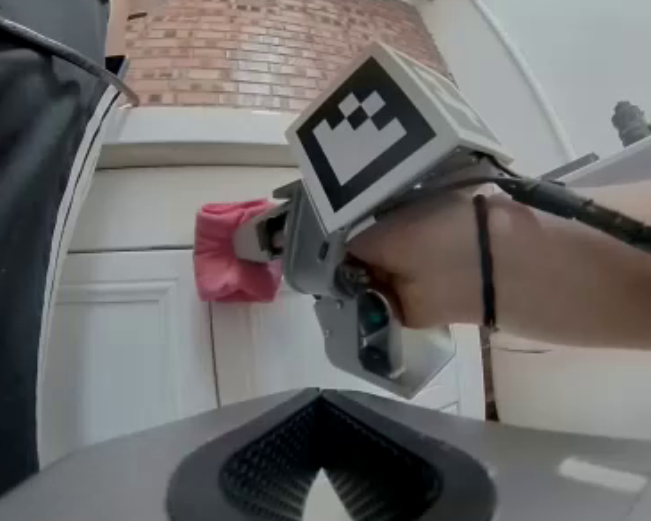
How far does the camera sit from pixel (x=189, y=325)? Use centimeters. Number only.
23.6
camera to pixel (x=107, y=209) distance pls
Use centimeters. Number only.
22.9
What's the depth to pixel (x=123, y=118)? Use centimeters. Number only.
21.1
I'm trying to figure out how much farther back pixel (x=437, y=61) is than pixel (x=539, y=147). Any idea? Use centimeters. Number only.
34.7
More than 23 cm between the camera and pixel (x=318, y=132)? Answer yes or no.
no
